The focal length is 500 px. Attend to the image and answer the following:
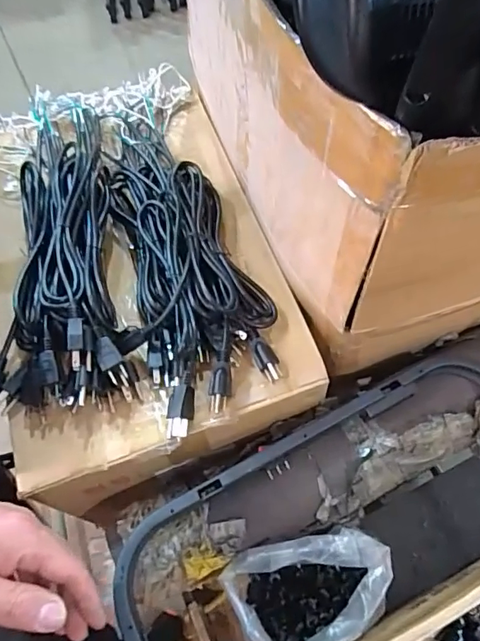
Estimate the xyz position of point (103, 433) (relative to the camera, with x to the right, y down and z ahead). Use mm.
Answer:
(-140, 119, 537)

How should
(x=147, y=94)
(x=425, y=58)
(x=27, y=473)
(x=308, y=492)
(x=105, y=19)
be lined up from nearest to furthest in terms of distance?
(x=425, y=58)
(x=27, y=473)
(x=308, y=492)
(x=147, y=94)
(x=105, y=19)

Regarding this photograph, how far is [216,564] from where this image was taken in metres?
0.571

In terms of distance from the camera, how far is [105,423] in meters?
0.543

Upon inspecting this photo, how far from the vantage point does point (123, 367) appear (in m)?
0.532

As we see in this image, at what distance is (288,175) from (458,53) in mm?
243

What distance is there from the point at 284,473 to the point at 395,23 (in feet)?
1.476

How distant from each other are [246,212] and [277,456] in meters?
0.322

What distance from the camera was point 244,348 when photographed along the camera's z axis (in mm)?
572

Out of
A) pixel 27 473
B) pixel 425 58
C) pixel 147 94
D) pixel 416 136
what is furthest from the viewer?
pixel 147 94

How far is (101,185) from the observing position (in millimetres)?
649

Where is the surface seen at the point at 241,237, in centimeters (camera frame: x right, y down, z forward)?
(0.8, -11.0, 66.2)

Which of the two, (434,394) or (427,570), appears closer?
(434,394)

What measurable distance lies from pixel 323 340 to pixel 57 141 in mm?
476

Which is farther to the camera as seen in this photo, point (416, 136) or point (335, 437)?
point (335, 437)

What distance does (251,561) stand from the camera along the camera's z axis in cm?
57.0

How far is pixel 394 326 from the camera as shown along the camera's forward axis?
1.810 feet

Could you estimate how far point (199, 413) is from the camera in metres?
0.537

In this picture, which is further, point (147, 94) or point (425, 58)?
point (147, 94)

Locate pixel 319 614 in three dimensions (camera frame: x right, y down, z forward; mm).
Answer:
(103, 364, 611)

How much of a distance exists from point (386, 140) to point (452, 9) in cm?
9.8

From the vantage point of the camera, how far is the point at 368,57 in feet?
1.044

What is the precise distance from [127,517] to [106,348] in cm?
19.9
